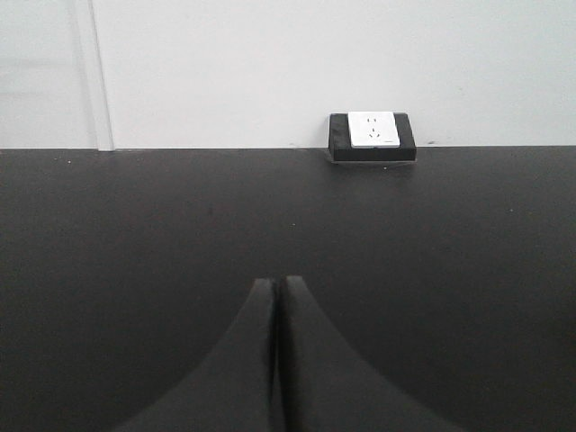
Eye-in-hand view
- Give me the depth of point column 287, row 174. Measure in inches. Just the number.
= 28.5
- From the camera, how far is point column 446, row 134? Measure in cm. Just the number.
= 87.7
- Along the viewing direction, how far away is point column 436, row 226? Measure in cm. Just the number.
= 54.5
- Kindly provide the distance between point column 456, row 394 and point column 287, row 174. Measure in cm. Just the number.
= 46.8
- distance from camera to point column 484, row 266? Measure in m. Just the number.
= 0.457
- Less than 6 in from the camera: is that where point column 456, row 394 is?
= no
